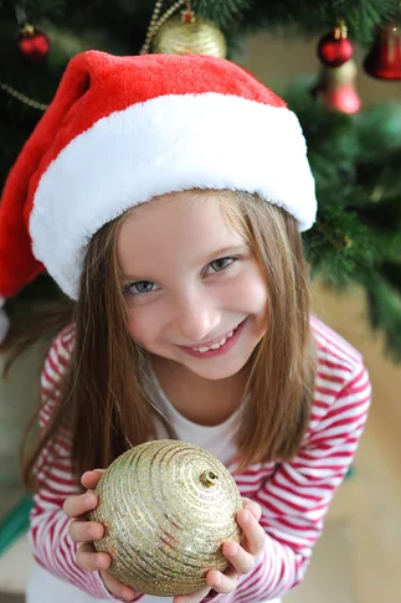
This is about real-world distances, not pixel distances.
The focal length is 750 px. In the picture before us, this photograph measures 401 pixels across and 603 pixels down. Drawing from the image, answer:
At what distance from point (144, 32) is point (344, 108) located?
0.27 metres

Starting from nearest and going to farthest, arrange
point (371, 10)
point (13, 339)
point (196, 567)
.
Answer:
point (196, 567), point (371, 10), point (13, 339)

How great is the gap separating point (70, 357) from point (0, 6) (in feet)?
1.25

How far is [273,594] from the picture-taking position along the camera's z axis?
0.80 m

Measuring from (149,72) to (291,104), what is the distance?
0.97 feet

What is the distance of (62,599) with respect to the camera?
87cm

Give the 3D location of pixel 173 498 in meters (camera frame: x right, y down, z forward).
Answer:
(-0.02, 0.14, 0.54)

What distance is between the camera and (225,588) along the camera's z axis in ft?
1.94

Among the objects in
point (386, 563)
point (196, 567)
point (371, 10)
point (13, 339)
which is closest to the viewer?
point (196, 567)

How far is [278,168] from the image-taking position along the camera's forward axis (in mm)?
644

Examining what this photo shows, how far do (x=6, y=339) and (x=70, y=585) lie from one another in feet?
0.95

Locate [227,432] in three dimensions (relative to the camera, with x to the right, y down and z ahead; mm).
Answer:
(29, 140, 803)

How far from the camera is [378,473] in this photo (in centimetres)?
143

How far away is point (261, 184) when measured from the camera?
2.08 feet

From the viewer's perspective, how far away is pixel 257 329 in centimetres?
71

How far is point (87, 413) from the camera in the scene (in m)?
0.80

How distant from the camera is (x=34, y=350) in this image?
103 cm

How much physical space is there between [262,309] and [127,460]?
0.20 metres

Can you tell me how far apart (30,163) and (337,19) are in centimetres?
35

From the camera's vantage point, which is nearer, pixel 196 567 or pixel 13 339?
pixel 196 567

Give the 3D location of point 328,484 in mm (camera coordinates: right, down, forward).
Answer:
(140, 201, 824)

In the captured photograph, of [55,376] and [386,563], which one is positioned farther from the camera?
[386,563]

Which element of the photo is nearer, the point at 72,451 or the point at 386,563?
the point at 72,451
